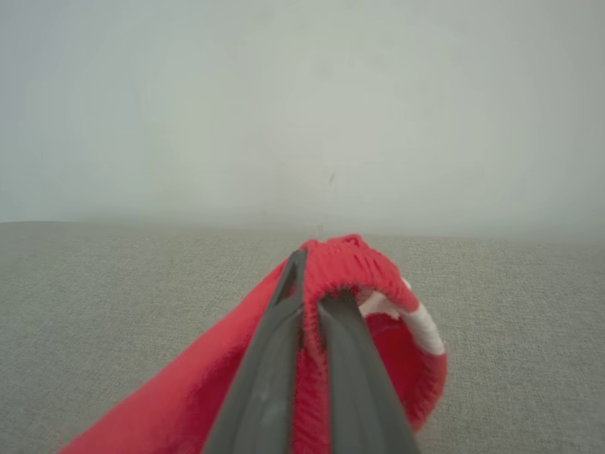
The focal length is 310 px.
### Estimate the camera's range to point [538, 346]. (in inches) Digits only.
6.5

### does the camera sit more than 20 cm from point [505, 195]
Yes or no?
yes

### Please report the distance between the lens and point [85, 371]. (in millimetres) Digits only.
209

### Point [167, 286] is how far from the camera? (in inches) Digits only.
10.8

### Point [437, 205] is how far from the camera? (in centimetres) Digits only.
40.8

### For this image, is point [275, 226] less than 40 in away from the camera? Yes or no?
yes

